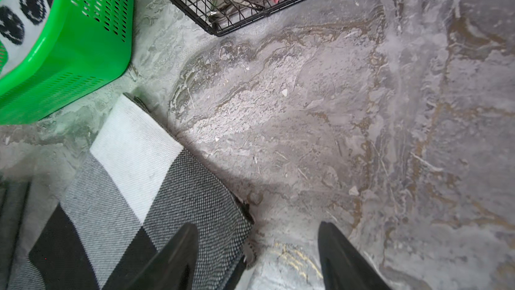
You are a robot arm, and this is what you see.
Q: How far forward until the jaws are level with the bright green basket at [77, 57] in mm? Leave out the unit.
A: 174
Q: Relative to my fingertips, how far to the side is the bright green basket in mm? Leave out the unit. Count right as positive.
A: -211
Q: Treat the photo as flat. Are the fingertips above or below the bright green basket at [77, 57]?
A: below
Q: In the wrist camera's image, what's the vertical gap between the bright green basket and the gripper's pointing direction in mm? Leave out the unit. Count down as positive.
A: -39
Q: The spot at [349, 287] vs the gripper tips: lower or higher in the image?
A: lower
